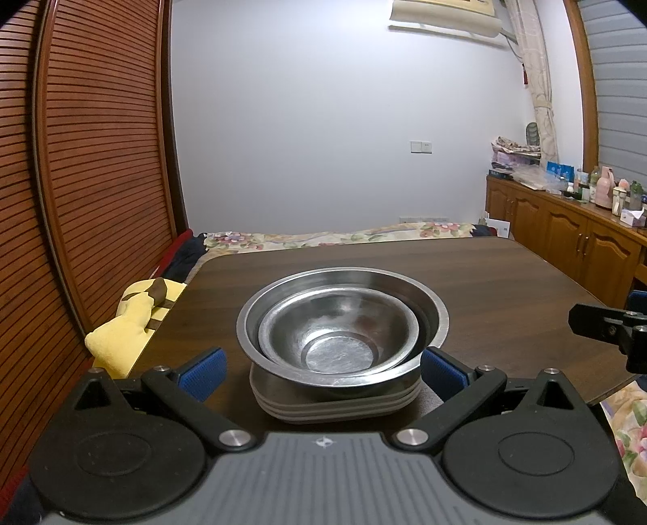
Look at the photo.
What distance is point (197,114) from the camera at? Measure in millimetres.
1868 millimetres.

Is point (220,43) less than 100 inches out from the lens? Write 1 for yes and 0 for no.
1

